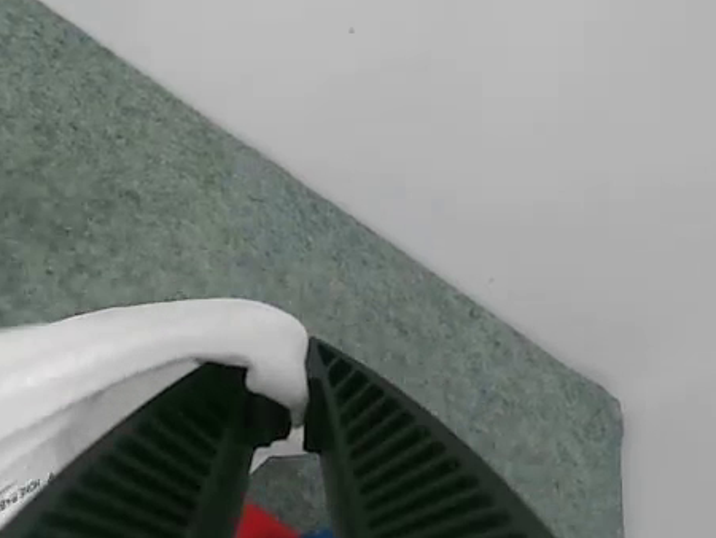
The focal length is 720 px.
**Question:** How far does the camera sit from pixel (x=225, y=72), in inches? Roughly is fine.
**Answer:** The estimated depth of pixel (x=225, y=72) from the camera is 19 inches.

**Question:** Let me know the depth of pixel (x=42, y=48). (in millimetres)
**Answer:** Measured from the camera, pixel (x=42, y=48) is 451 millimetres away.

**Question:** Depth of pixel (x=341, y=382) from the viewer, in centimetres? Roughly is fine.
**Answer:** Pixel (x=341, y=382) appears at a camera distance of 12 centimetres.

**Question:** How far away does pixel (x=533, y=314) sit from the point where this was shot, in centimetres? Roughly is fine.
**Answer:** Looking through the camera, pixel (x=533, y=314) is about 62 centimetres away.

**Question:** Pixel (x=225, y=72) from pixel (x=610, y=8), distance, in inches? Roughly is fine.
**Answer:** The direct distance between pixel (x=225, y=72) and pixel (x=610, y=8) works out to 10 inches.

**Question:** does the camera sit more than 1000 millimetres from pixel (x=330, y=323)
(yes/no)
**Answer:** No.

